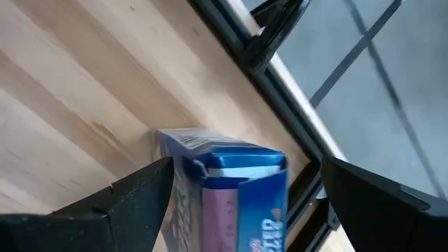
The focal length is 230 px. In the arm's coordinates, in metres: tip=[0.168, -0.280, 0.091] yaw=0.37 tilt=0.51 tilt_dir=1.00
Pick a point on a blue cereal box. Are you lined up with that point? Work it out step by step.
Blue cereal box: at (224, 189)
Going straight down, the gripper lands at: (251, 164)
Offset right in the image ≈ -0.023 m
Offset up in the image ≈ -0.003 m
Image right, in the arm's axes = (cos(yaw), sin(yaw)) = (cos(0.37), sin(0.37)) = (0.932, 0.362)
Image up, in the arm's axes = (-sin(yaw), cos(yaw)) = (-0.362, 0.932)
Move = offset right * image right + offset up * image up = -0.023 * (0.932, 0.362) + (-0.003) * (-0.362, 0.932) = (-0.020, -0.011) m
New position = tip + move = (0.168, -0.280) + (-0.020, -0.011) = (0.148, -0.291) m
Distance to move = sqrt((-0.020)^2 + (-0.011)^2) = 0.023 m
Lined up (within 0.02 m)? 0.023 >= 0.02, so no
